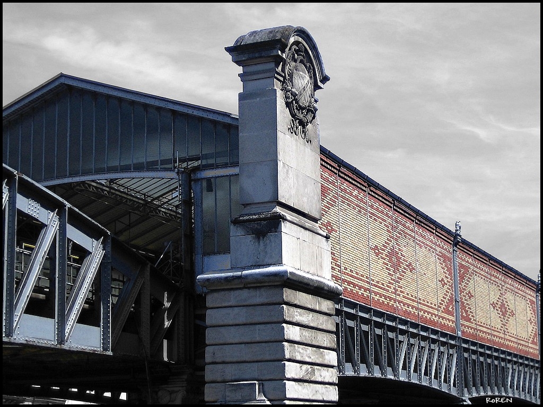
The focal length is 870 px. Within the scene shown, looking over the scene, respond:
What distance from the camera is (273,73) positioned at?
65.9 ft

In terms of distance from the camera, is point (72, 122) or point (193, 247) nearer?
point (193, 247)

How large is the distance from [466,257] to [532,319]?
15.2 metres

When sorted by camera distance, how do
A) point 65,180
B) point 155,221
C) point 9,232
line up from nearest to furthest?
point 9,232
point 65,180
point 155,221

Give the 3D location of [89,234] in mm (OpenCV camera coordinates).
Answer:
(-4526, 771, 21594)

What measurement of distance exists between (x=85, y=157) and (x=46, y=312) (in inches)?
556

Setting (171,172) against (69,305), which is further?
(171,172)

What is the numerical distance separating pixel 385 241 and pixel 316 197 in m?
13.8

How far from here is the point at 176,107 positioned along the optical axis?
30578 mm

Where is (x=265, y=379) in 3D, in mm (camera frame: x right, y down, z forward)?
(-129, 3721, 18344)

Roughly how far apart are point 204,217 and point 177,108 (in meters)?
4.27

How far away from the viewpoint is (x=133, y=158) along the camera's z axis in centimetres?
3170

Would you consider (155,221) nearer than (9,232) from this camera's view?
No

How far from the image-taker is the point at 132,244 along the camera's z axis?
41.7 metres

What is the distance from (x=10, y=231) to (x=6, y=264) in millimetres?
693

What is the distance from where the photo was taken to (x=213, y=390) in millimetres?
18906

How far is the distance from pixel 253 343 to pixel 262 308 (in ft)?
2.53

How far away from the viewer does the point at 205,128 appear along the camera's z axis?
2994cm

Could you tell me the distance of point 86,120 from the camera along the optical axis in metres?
34.1

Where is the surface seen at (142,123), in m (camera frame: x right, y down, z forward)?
(-4.74, -2.95, 31.91)

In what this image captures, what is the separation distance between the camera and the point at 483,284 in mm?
47625

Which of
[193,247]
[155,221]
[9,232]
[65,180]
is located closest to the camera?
[9,232]

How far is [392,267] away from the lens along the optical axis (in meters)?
34.6
